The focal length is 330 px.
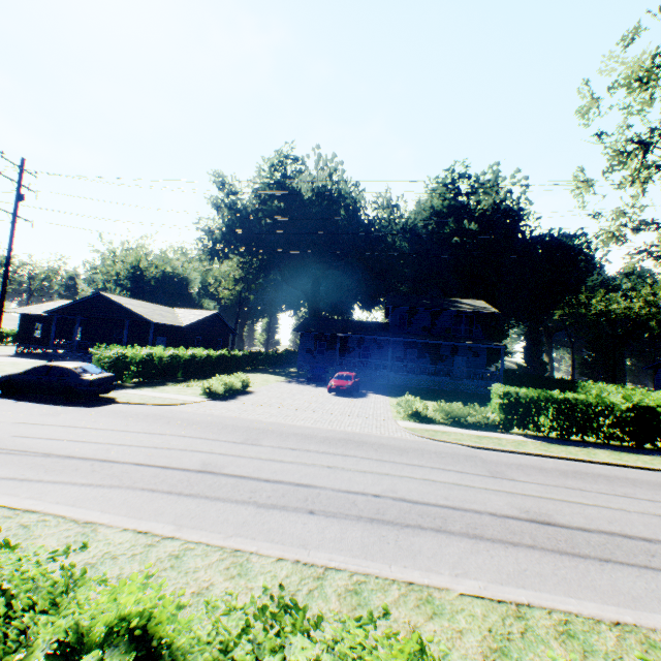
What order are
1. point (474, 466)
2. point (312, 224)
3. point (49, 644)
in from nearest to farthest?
point (49, 644) → point (474, 466) → point (312, 224)

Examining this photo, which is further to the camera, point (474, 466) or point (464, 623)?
point (474, 466)

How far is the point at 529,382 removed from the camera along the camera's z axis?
158ft

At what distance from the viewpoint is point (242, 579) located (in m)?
4.56

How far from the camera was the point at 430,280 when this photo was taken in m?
60.2

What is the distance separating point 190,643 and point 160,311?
36569 mm

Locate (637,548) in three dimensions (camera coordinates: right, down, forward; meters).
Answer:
(6.05, 4.30, 6.51)

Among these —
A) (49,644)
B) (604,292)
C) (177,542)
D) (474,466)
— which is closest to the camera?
(49,644)

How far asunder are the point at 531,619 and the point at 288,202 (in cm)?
5005

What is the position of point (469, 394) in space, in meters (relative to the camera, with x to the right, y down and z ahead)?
(14.82, 6.77, 35.25)

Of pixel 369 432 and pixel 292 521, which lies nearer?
pixel 292 521

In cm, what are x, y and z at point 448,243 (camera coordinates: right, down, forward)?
(1990, -1469, 5562)

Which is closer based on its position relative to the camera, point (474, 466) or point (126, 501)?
point (126, 501)

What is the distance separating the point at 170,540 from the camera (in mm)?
5297

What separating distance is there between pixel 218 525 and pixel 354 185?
7012cm

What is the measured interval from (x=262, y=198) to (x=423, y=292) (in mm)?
33006

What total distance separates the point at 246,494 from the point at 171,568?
2762 mm

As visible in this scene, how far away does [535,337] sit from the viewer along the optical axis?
2744 inches

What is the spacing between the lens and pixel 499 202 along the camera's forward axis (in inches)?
2117

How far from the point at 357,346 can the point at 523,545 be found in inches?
1205

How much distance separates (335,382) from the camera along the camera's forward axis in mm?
25156

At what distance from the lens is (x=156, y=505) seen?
6.57 meters

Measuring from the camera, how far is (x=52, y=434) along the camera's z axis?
1027 centimetres
